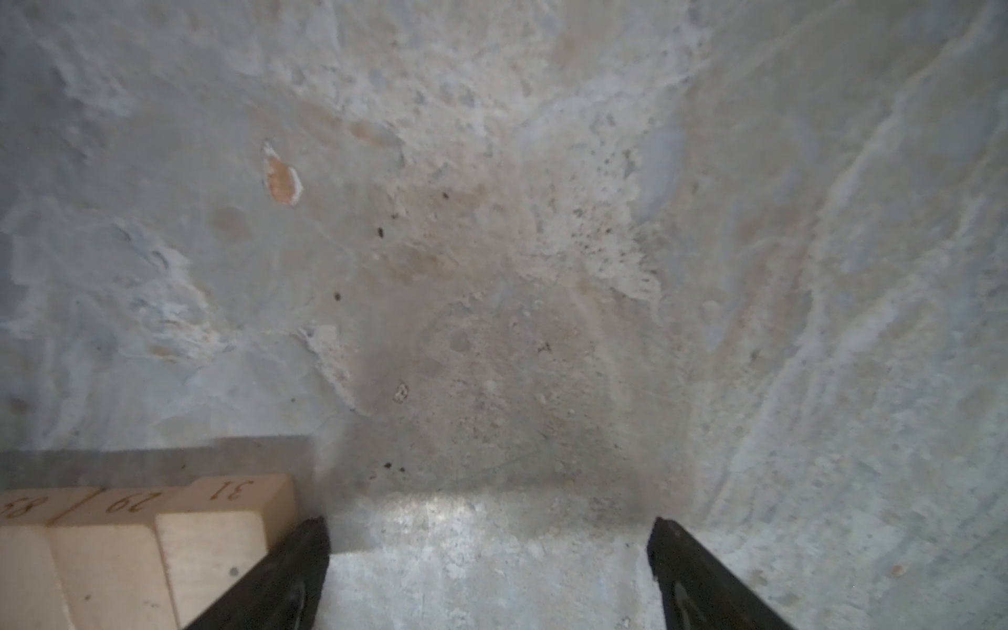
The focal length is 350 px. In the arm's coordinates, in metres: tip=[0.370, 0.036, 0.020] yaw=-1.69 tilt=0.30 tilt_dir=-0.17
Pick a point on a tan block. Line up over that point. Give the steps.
Tan block: at (222, 523)
Where the gripper would land: (482, 526)
Gap right in the picture: about -0.061 m
Gap up in the picture: about 0.013 m
Picture right, in the arm's axes = (cos(yaw), sin(yaw)) = (cos(-1.69), sin(-1.69)) = (-0.119, -0.993)
Picture up, in the arm's axes = (-sin(yaw), cos(yaw)) = (0.993, -0.119)
Move = gap right * picture right + gap up * picture up = -0.061 * (-0.119, -0.993) + 0.013 * (0.993, -0.119) = (0.020, 0.059) m
New position = tip + move = (0.370, 0.036) + (0.020, 0.059) = (0.390, 0.095) m
Length of the move = sqrt(0.020^2 + 0.059^2) = 0.062 m
Lined up to begin with (within 0.02 m)? 0.062 >= 0.02, so no
